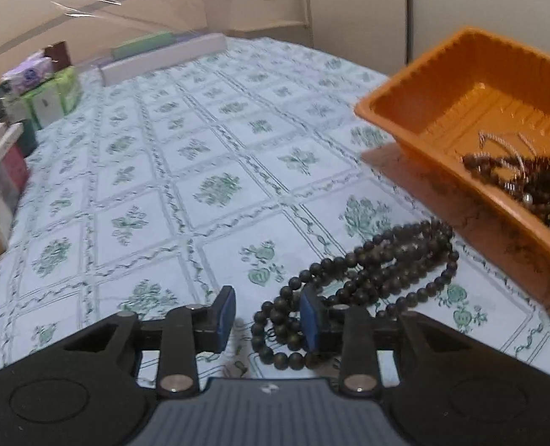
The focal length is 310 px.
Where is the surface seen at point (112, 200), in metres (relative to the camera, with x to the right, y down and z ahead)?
(-0.159, -0.021, 0.279)

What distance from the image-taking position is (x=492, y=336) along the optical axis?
0.138 m

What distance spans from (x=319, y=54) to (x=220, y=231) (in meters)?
0.556

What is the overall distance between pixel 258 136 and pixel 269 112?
0.071m

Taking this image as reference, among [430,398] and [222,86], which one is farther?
[222,86]

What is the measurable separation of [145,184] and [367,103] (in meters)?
0.226

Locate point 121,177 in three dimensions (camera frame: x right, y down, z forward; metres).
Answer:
(-0.167, -0.049, 0.311)

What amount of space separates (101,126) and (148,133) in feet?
0.433

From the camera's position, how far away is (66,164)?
364 mm

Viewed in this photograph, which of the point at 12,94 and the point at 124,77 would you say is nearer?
the point at 12,94

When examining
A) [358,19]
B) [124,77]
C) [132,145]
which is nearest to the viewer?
[132,145]

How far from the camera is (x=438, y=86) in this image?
27.5cm

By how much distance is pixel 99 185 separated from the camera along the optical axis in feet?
1.000

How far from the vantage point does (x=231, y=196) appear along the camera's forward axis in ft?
0.855

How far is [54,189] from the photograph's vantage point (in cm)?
31.6

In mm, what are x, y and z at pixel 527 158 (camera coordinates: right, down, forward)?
(224, -55, 207)

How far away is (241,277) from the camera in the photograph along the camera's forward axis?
0.195m

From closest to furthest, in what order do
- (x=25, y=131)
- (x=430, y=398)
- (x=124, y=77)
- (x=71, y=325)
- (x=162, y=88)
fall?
(x=430, y=398)
(x=71, y=325)
(x=25, y=131)
(x=162, y=88)
(x=124, y=77)

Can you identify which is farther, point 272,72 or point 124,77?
point 124,77

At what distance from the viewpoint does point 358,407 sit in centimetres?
5.3

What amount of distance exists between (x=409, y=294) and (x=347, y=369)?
11.8 cm

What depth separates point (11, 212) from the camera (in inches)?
11.27

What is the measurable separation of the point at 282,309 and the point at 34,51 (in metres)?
1.862
